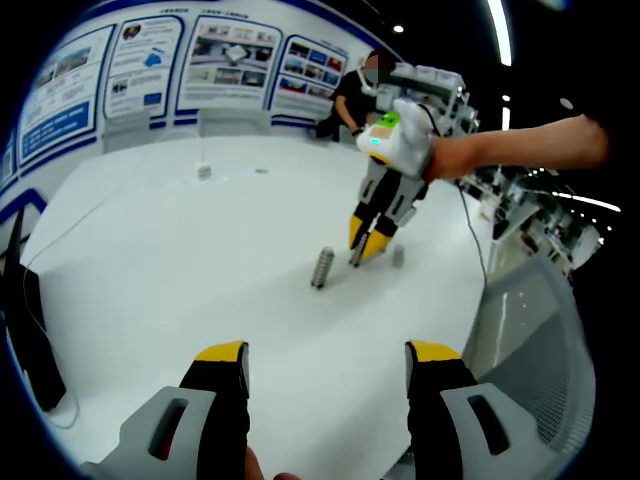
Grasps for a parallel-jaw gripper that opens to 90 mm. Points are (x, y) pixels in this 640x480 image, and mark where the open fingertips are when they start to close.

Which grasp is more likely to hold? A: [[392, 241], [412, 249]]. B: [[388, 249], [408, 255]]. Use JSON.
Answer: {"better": "B", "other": "misses"}

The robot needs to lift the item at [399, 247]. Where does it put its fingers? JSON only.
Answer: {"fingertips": [[387, 248], [409, 256]]}

